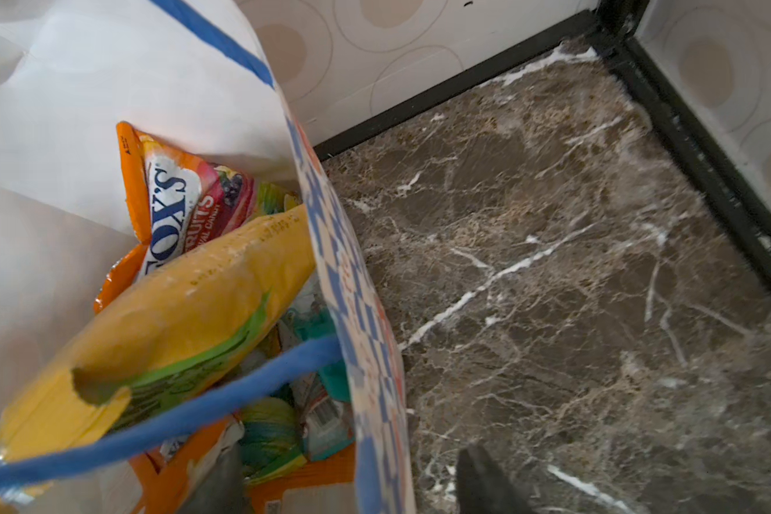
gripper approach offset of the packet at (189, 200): 168 millimeters.
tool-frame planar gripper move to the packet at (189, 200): 104 millimeters to the left; 3 millimeters up.
